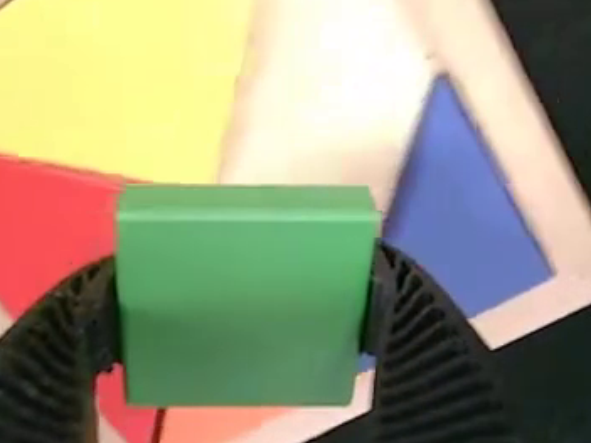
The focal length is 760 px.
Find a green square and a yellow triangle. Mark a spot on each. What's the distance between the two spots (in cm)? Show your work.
Green square: pixel (239, 280), depth: about 11.8 cm
Yellow triangle: pixel (105, 73), depth: about 13.8 cm
Offset in the image plane: about 4.3 cm
Depth offset = 13.8 - 11.8 = 2.0 cm
Straight-line distance = sqrt(offset in the image plane^2 + depth offset^2) = sqrt(4.3^2 + 2.0^2) = 4.7 cm
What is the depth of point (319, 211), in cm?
11.4
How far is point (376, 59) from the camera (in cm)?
14.1
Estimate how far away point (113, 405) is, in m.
0.166
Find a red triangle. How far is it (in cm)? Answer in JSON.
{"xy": [22, 224], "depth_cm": 15.0}
